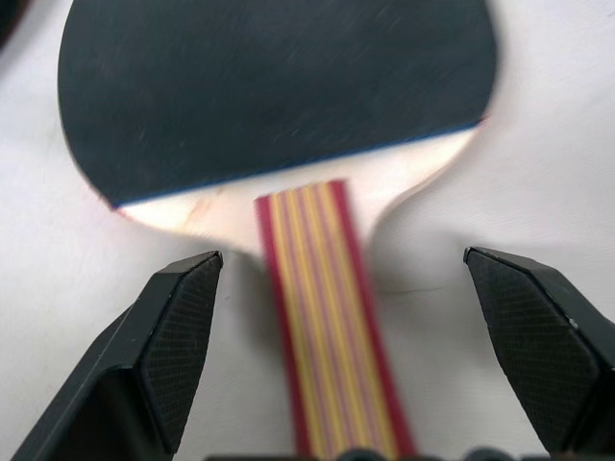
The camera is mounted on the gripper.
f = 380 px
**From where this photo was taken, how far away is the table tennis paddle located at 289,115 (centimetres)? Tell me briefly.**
Close to 12 centimetres.

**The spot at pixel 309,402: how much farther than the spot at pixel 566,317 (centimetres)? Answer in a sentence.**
I'd say 2 centimetres.

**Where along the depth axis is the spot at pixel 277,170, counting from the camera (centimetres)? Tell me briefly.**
Somewhere near 11 centimetres.

